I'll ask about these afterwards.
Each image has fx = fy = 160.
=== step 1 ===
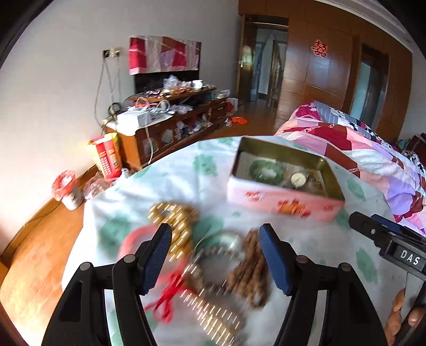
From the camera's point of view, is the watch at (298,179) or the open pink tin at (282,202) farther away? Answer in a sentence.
The watch is the more distant one.

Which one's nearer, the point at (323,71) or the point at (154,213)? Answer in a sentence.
The closer one is the point at (154,213).

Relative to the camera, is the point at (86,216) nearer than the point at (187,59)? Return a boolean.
true

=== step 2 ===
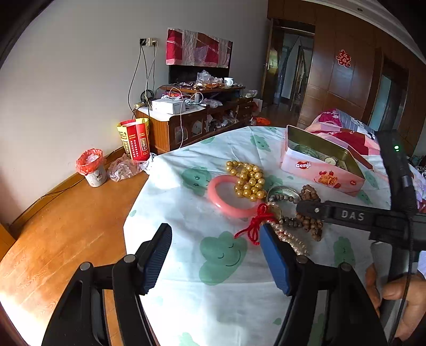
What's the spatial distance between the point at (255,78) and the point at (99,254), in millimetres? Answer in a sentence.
I'd say 3152 mm.

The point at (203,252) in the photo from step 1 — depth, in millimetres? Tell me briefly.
Somewhere near 179 mm.

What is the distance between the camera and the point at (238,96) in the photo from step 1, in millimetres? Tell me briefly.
About 2894 mm from the camera.

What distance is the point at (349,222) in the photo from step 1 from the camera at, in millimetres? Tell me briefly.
Estimated at 217 mm.

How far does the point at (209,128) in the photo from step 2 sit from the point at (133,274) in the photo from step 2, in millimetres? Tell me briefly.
Just about 1607 mm.

